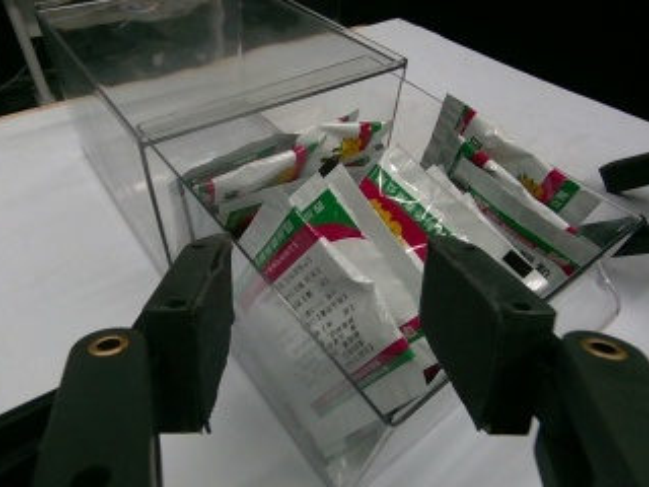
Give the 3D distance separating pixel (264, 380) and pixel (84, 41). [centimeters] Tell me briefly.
The Euclidean distance from pixel (264, 380) to pixel (84, 41) measures 26.2 cm.
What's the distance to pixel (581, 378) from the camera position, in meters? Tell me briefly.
Pixel (581, 378) appears at a camera distance of 0.063 m.
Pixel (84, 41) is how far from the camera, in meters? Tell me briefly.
The depth of pixel (84, 41) is 0.290 m.
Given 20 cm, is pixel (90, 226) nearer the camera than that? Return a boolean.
false
